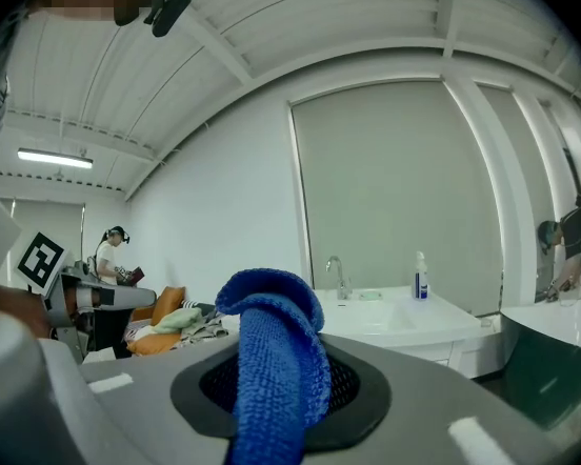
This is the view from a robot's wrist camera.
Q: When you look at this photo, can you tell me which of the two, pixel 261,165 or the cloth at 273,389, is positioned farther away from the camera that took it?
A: pixel 261,165
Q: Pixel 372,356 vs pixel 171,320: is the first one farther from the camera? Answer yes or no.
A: No.
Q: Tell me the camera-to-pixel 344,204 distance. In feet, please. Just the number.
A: 3.8
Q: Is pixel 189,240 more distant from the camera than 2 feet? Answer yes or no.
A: Yes.
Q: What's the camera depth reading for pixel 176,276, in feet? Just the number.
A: 5.4
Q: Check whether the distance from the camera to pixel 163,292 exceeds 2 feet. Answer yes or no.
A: Yes.
